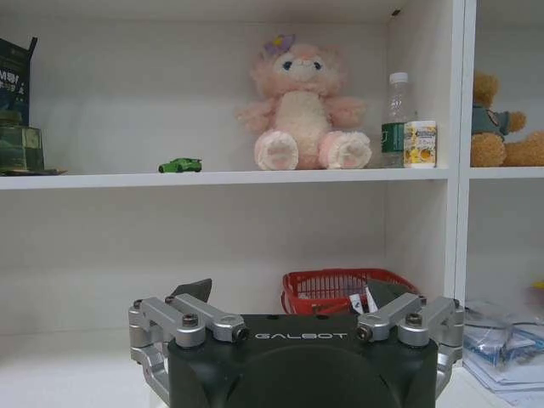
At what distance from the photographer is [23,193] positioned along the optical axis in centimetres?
71.3

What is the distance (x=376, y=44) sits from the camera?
0.744 m

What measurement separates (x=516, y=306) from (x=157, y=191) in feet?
3.002

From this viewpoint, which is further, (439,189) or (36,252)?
(36,252)

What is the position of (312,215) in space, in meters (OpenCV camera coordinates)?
(0.089, 0.015, 0.774)

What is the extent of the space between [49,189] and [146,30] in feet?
1.307

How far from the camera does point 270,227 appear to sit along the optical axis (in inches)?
30.21

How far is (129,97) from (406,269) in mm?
687

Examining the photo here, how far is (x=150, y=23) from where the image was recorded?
27.44 inches

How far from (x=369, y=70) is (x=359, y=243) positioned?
15.50 inches

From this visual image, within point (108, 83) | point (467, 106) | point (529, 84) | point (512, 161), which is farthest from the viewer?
point (529, 84)

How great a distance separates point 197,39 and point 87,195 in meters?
0.411

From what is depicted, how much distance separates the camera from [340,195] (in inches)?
30.53

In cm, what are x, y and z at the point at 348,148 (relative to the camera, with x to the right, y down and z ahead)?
(12.0, -9.8, 54.0)

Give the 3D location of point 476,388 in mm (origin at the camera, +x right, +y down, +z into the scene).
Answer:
(319, 282, 524)

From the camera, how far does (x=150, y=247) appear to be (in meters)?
0.748

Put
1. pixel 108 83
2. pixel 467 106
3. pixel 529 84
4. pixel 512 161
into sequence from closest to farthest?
pixel 467 106 → pixel 512 161 → pixel 108 83 → pixel 529 84

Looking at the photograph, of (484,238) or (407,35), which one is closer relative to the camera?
(407,35)

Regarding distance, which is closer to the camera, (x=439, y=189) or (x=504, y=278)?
(x=439, y=189)

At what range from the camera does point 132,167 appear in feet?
2.382

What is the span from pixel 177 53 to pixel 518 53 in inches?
30.69

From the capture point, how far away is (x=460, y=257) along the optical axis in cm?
55.9

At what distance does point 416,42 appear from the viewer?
625mm
